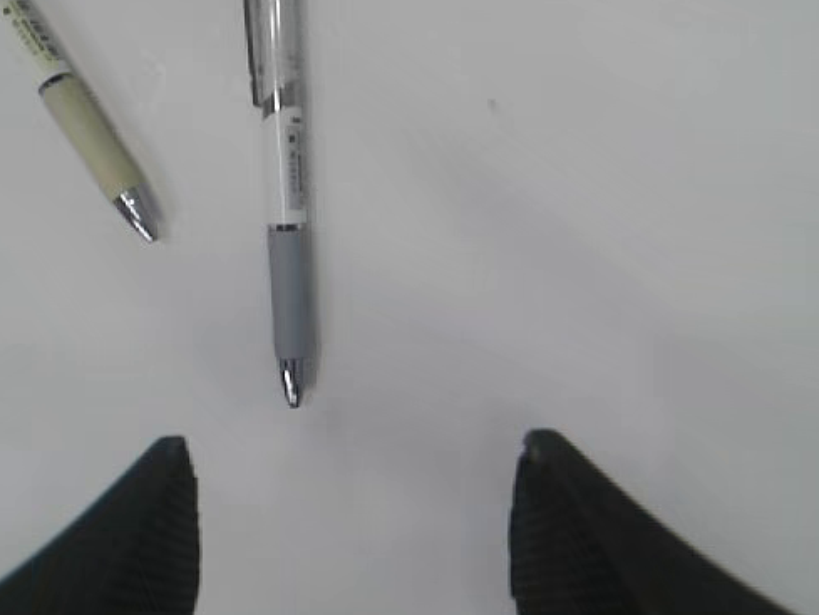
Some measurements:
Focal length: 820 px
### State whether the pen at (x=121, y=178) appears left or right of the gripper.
Left

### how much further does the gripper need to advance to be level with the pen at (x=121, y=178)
~138 mm

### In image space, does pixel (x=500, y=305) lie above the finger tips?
Yes

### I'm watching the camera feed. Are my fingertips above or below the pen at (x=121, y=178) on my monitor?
Below

